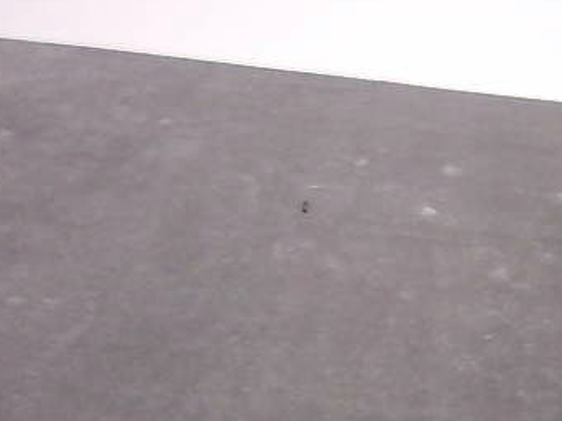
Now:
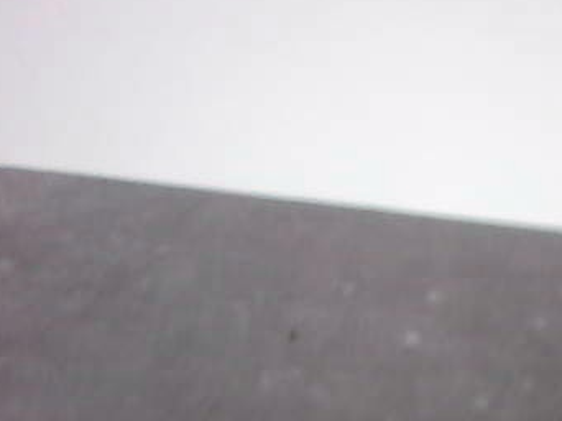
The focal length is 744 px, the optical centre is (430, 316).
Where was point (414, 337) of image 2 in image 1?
[431, 210]
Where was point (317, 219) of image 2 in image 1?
[327, 92]
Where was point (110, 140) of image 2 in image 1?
[107, 8]
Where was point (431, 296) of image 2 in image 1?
[448, 170]
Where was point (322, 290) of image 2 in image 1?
[334, 163]
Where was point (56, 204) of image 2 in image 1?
[54, 76]
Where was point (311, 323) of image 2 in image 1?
[323, 195]
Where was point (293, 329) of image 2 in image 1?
[305, 201]
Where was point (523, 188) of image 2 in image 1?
[544, 58]
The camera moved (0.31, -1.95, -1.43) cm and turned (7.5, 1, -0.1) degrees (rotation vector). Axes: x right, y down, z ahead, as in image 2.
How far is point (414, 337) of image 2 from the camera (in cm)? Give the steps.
Match in image 1: (431, 210)
Lens distortion: small
With the camera's turn undone = (431, 210) rotated by (-7.5, -1, 0.1) degrees = (418, 308)
Disparity in y = 308 - 337 = -29 px
Pixels from centre = 308 - 316 = -8 px
Depth = (focal length * move down - pixels from centre * move ahead) / disparity = (744 * (-1.95) - (-8) * (-1.43)) / (-29) = (-1450.8 - 11.44) / (-29) = -1462.24 / (-29) = 50.4 cm
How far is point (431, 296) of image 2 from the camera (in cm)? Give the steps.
Match in image 1: (448, 170)
Lens distortion: small
With the camera's turn undone = (448, 170) rotated by (-7.5, -1, 0.1) degrees = (435, 269)
Disparity in y = 269 - 296 = -27 px
Pixels from centre = 269 - 316 = -47 px
Depth = (focal length * move down - pixels from centre * move ahead) / disparity = (744 * (-1.95) - (-47) * (-1.43)) / (-27) = (-1450.8 - 67.21) / (-27) = -1518.01 / (-27) = 56.2 cm
